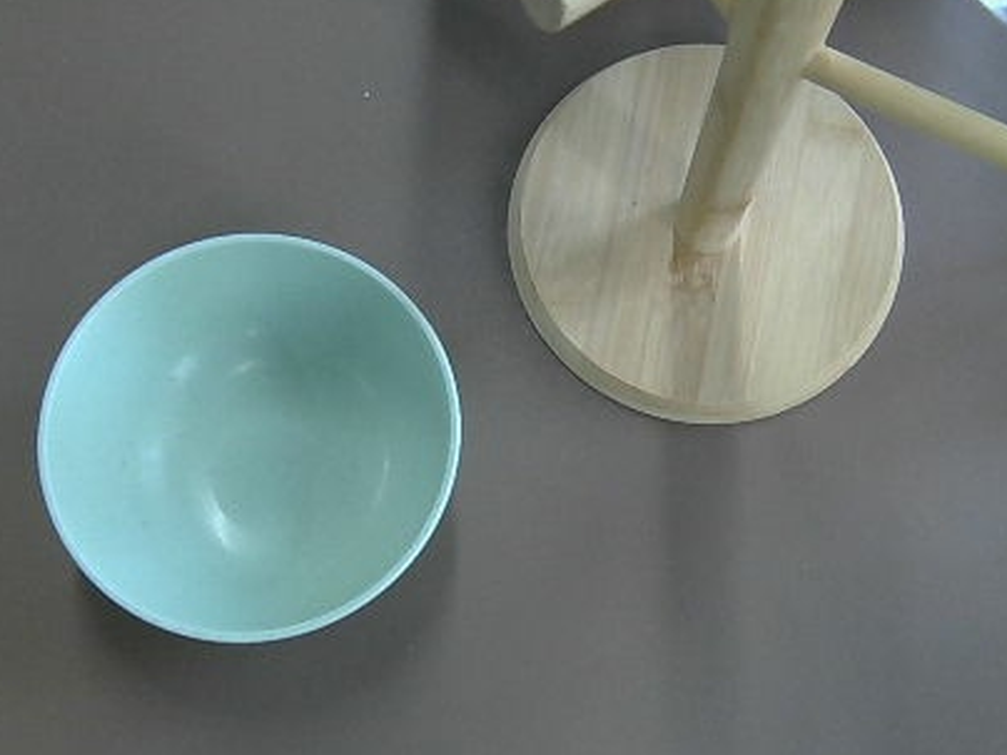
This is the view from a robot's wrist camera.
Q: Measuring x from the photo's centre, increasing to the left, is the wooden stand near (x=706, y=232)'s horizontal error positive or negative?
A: Negative
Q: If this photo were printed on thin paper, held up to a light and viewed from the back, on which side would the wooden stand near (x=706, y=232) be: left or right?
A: Left
